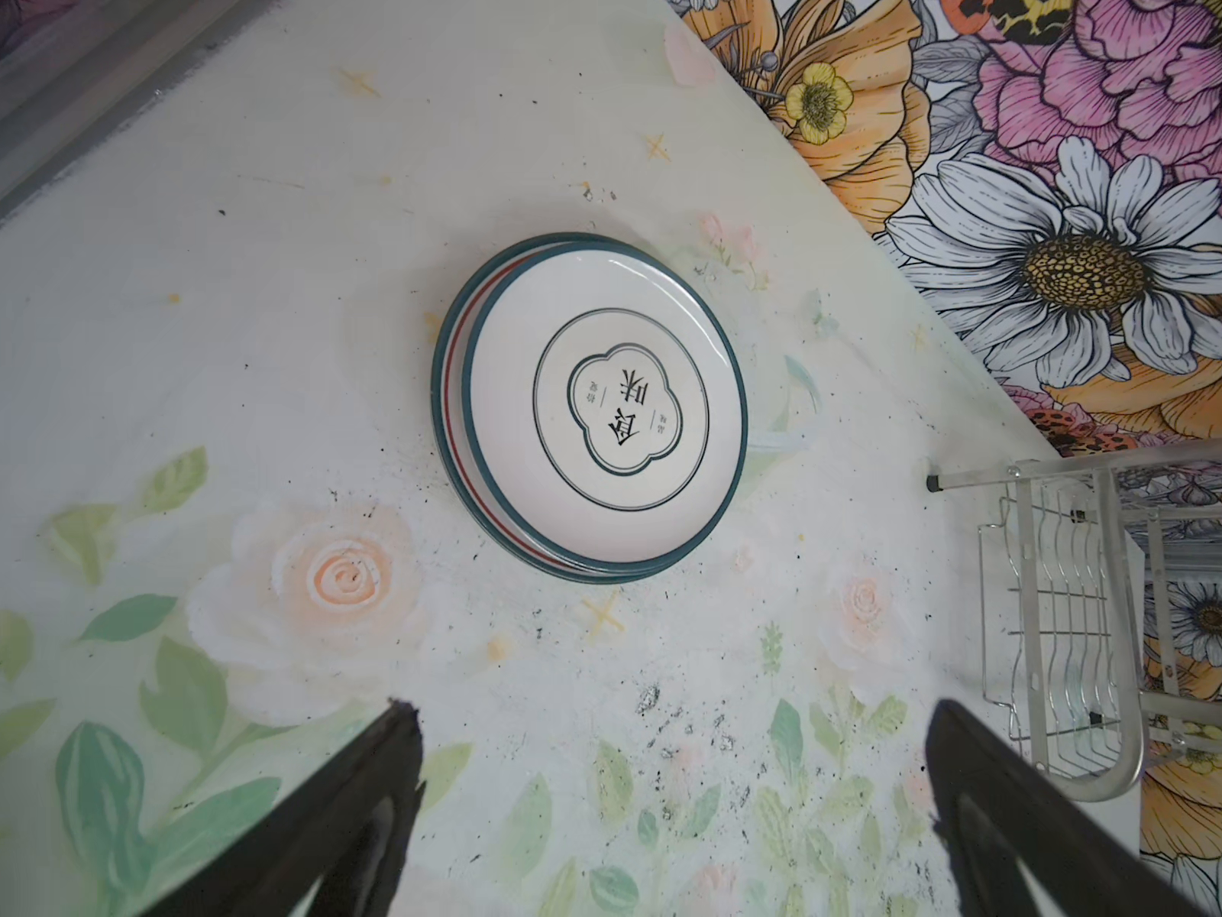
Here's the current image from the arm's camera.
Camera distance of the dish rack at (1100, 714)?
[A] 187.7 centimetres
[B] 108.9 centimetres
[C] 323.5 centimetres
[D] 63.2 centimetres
D
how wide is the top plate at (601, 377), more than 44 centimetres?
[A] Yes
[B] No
B
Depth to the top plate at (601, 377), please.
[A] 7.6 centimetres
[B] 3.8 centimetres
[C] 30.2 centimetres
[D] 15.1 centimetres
C
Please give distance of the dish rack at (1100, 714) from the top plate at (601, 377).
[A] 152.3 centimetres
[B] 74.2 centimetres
B
